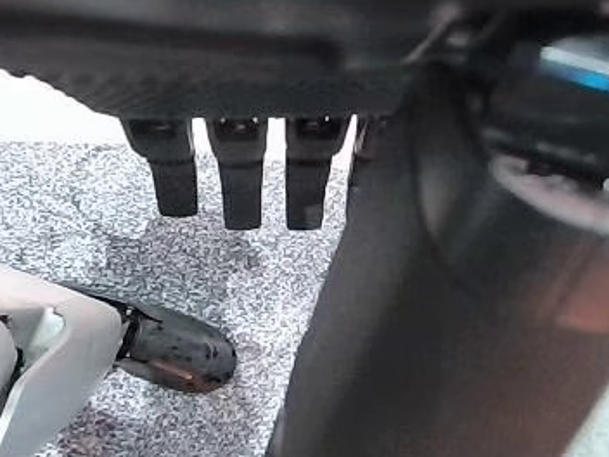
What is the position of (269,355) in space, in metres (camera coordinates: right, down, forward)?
(-0.036, 0.127, 0.511)

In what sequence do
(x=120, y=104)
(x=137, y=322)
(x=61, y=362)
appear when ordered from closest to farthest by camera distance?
1. (x=120, y=104)
2. (x=61, y=362)
3. (x=137, y=322)

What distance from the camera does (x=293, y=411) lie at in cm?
8.0

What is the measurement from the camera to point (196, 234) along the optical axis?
0.509 meters

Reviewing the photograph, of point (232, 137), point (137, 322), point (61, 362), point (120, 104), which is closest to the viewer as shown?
point (120, 104)

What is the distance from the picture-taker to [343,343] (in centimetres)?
6.7

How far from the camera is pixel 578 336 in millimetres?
56

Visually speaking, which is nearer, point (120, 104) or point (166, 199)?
point (120, 104)

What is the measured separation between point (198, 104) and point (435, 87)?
0.038m

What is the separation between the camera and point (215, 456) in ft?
1.570

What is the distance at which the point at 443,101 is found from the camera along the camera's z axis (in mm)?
59

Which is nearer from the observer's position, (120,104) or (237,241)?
(120,104)

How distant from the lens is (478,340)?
5.7 centimetres

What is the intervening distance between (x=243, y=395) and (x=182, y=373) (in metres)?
0.068

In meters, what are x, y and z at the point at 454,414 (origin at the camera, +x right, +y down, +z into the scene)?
(0.017, 0.022, 0.062)

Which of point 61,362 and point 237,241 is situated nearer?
point 61,362

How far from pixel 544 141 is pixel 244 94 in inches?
1.56

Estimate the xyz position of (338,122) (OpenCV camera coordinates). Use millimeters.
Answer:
(9, -28, 144)

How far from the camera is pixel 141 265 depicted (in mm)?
485

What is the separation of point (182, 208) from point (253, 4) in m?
0.126

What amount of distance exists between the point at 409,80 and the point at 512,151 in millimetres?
14

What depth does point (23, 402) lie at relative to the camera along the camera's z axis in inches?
6.63

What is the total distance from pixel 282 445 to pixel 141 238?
43.6 cm
